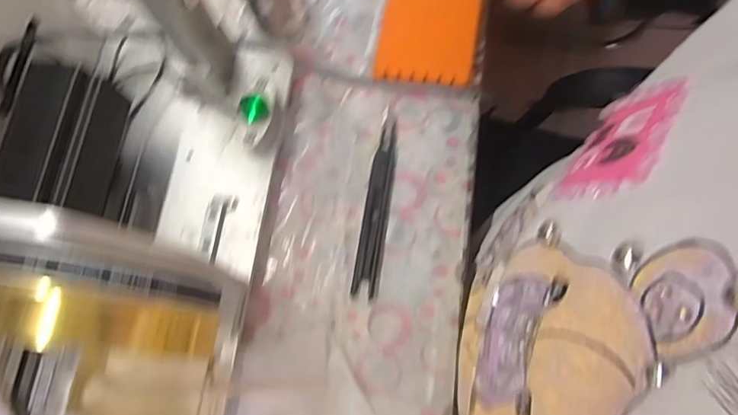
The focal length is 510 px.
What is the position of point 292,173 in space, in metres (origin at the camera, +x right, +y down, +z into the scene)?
(-0.065, -0.028, 0.428)

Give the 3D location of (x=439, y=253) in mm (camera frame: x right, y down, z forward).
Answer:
(55, 36, 405)

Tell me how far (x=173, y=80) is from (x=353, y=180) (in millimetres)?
174

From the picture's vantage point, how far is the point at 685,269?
0.718 feet

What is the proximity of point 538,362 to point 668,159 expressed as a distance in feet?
0.37

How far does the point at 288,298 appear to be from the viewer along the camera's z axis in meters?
0.40

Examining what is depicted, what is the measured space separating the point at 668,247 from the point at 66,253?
0.834 feet

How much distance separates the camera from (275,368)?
0.38 meters

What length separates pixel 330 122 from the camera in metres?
0.44

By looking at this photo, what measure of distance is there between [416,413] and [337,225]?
15.4 centimetres

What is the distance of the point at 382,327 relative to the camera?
1.287ft

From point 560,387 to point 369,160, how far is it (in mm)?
241

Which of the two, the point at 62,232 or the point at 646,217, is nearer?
the point at 62,232

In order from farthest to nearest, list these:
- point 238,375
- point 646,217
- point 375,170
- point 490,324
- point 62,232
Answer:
1. point 375,170
2. point 238,375
3. point 490,324
4. point 646,217
5. point 62,232

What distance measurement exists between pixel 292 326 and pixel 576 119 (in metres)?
0.36

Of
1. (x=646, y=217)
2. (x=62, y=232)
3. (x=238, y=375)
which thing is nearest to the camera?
(x=62, y=232)

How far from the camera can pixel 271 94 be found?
0.40 metres

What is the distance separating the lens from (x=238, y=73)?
1.432 feet

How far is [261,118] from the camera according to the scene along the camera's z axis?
0.40 meters

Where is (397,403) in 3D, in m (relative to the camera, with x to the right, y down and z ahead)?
(0.021, 0.145, 0.379)

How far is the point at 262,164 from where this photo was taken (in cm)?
41.7

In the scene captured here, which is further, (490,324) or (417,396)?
(417,396)
